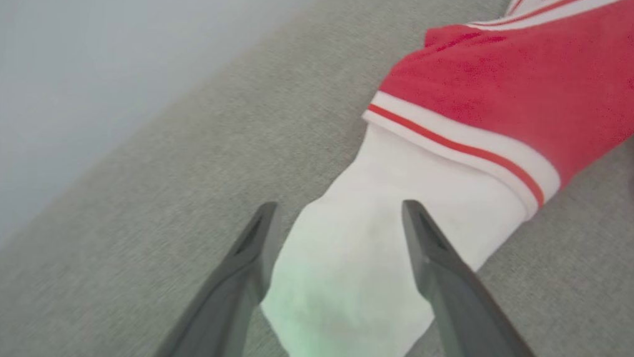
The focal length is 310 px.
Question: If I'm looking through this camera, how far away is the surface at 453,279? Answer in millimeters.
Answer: Approx. 73 mm.

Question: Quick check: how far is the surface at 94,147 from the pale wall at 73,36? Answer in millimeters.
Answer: Approx. 154 mm.

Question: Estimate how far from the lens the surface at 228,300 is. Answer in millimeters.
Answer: Approx. 73 mm.

